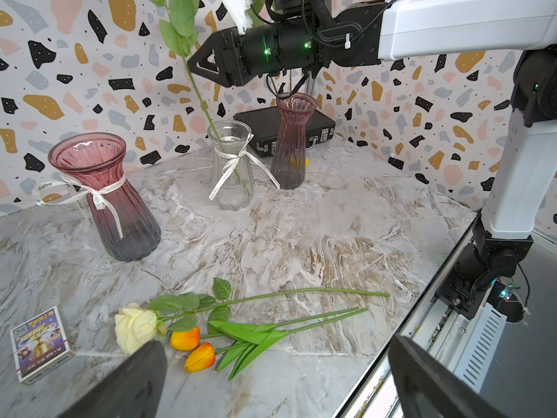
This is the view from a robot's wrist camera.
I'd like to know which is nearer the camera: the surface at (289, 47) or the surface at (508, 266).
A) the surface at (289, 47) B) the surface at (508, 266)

A) the surface at (289, 47)

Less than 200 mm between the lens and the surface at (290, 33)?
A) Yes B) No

B) No

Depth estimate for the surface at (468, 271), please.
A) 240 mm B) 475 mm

B) 475 mm

